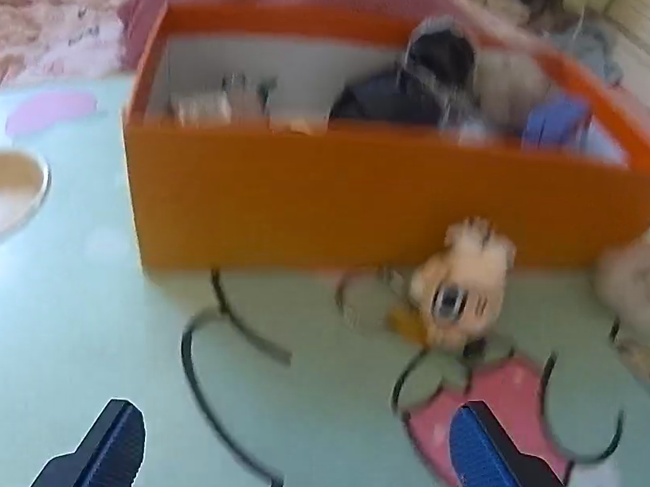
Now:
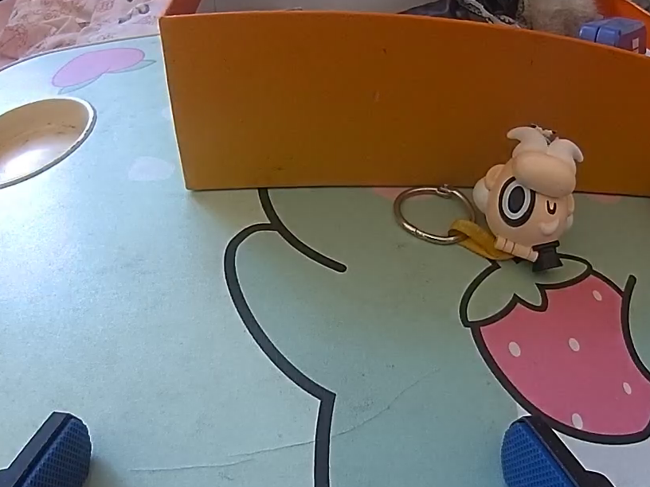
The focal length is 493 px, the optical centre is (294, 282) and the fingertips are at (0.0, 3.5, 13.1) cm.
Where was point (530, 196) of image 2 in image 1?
[462, 299]
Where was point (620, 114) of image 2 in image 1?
[555, 208]
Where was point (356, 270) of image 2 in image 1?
[300, 360]
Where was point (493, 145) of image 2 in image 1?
[433, 234]
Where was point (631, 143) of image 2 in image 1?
[563, 228]
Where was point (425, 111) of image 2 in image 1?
[368, 212]
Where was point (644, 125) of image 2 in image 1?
[577, 215]
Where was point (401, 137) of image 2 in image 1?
[345, 233]
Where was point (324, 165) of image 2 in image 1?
[272, 254]
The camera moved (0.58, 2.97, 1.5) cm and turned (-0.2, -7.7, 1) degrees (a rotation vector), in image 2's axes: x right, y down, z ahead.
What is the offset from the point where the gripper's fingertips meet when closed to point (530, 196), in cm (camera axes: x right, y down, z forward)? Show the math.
Same point in image 1: (462, 299)
Lens distortion: too large to triangulate
Depth ≈ 13.5 cm
Right of the camera ≈ 7.2 cm
Down from the camera ≈ -2.6 cm
Offset = (right, down, depth) - fingertips = (7.2, -2.6, 13.5) - (0.0, 3.5, 13.1) = (7.2, -6.1, 0.4) cm
Between the fingers? no
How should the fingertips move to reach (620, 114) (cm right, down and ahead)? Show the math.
Same point in image 1: (555, 208)
Lens distortion: too large to triangulate
Depth ≈ 14.7 cm
Right of the camera ≈ 12.3 cm
Down from the camera ≈ -6.3 cm
Offset = (right, down, depth) - fingertips = (12.3, -6.3, 14.7) - (0.0, 3.5, 13.1) = (12.3, -9.8, 1.6) cm
Between the fingers? no
